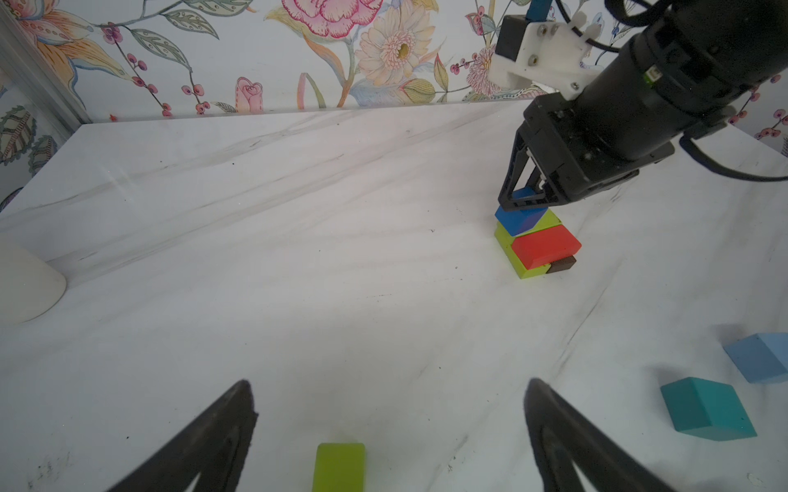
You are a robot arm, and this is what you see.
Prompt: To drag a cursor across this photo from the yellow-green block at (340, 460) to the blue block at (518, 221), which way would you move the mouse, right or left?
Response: right

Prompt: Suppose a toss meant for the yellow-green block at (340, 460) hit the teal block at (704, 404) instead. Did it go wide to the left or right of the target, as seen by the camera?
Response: right

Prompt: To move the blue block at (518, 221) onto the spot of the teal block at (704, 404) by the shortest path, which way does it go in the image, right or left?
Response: right

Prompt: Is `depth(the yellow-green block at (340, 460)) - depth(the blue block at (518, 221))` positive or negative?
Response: negative

